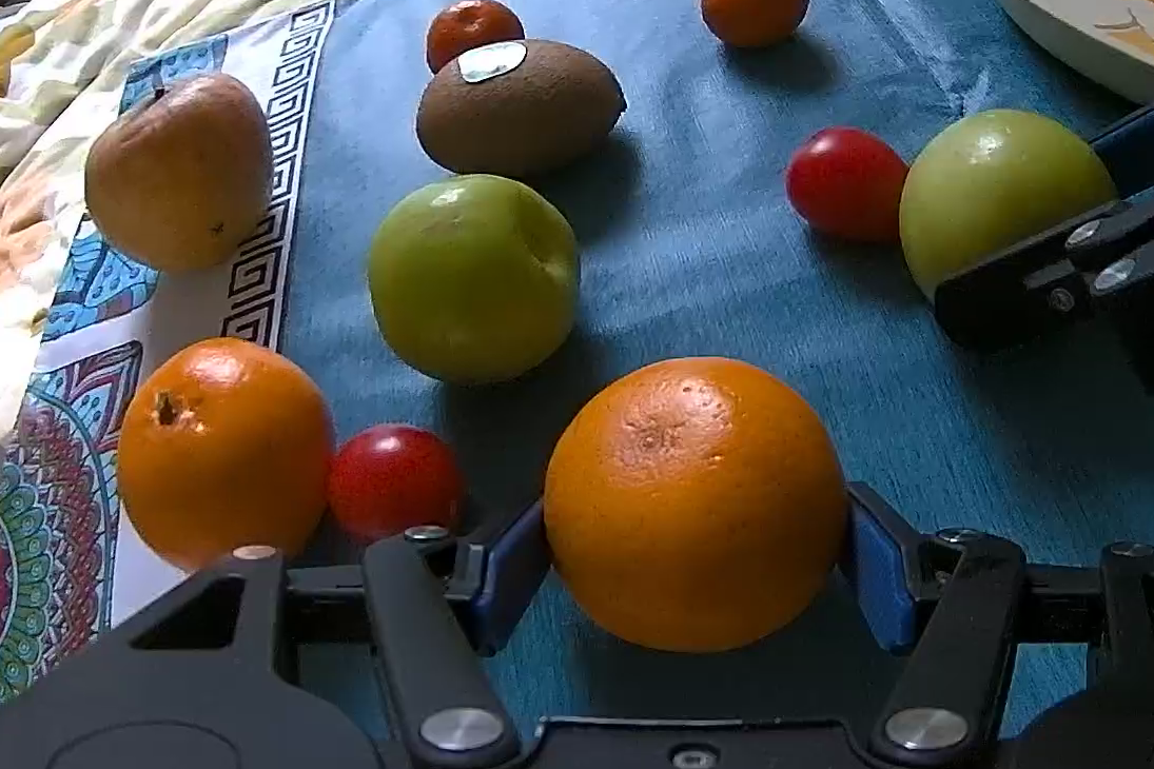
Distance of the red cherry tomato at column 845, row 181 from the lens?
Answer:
202 millimeters
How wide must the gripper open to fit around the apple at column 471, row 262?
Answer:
51 millimeters
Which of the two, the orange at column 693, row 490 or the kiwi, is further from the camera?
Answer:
The kiwi
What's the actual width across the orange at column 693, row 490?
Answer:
52 millimeters
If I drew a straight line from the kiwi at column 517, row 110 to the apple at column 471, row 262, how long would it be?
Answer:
71 millimeters
